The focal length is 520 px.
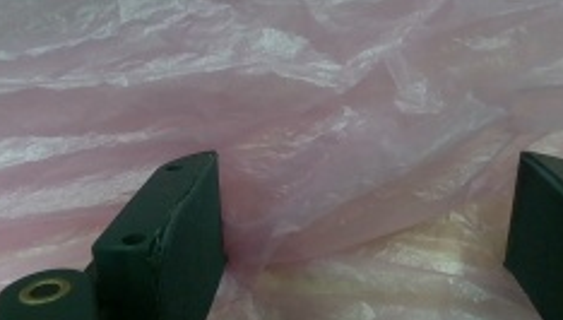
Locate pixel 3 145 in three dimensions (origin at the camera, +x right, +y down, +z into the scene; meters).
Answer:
(-0.072, -0.004, 0.143)

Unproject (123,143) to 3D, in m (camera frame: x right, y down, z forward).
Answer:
(-0.042, -0.004, 0.146)

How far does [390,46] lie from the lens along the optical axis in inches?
6.18

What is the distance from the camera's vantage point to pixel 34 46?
0.535 feet

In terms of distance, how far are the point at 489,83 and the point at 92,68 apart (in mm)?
117

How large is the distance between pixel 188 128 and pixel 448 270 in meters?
0.078

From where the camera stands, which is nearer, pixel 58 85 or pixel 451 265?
pixel 451 265

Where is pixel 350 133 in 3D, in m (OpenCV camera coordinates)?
(0.018, -0.007, 0.138)

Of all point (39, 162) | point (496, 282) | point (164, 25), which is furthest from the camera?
point (164, 25)

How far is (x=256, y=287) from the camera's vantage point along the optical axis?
0.392 ft

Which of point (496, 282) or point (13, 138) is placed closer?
point (496, 282)

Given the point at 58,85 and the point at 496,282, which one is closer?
the point at 496,282

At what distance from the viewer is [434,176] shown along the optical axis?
13.2 cm

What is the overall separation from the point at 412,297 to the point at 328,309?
0.020 metres

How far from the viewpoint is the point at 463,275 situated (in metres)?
0.116

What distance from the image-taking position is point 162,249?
75 millimetres

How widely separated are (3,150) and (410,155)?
0.106 meters

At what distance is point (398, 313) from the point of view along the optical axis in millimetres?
112

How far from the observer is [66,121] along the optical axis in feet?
0.484

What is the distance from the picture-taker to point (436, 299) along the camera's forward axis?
0.375 ft

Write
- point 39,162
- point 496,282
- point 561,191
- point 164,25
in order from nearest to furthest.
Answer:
point 561,191 → point 496,282 → point 39,162 → point 164,25

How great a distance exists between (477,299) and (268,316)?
47 mm
